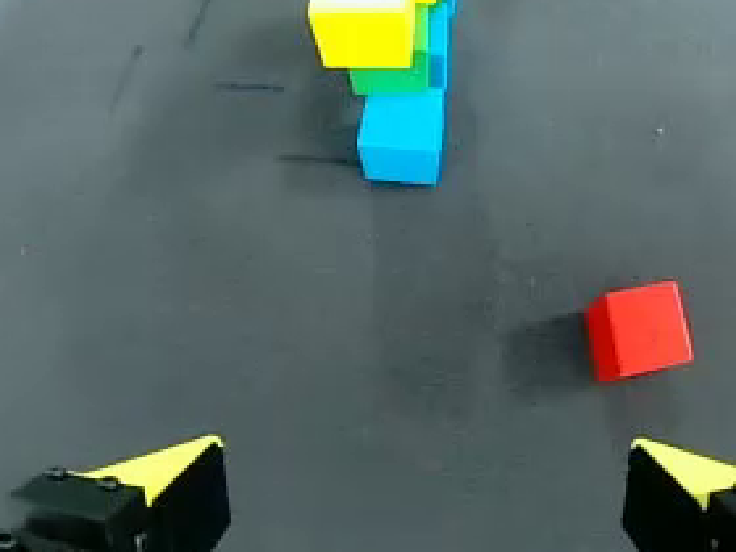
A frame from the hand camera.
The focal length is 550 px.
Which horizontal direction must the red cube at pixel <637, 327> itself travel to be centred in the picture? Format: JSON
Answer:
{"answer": "left"}
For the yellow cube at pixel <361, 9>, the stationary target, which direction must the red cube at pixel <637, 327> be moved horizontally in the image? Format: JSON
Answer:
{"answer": "left"}
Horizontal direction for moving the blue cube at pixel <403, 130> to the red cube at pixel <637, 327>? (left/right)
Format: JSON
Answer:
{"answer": "right"}
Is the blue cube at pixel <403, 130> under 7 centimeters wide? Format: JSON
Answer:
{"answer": true}
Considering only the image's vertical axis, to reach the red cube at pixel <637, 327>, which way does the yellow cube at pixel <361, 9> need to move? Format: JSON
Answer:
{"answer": "down"}
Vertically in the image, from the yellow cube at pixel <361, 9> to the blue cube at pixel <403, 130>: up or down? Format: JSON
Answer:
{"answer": "down"}
